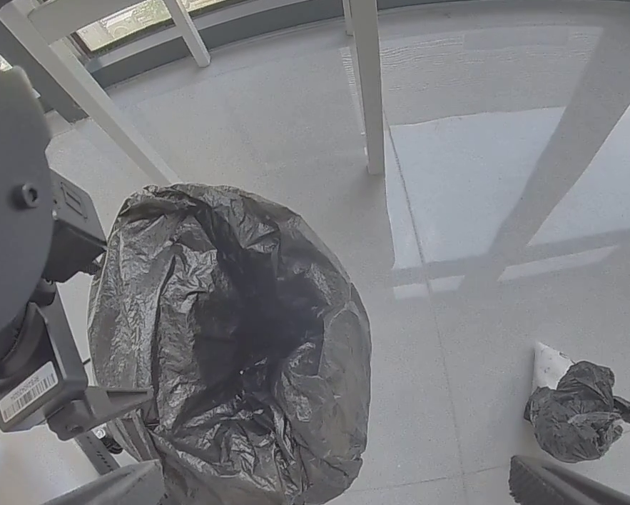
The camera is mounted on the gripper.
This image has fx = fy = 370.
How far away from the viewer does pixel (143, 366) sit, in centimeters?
23.9
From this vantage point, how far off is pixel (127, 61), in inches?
30.2
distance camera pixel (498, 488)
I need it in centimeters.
37.9
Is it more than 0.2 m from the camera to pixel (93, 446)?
Yes
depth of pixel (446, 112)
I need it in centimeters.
60.7
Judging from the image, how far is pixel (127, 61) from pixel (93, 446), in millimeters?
812
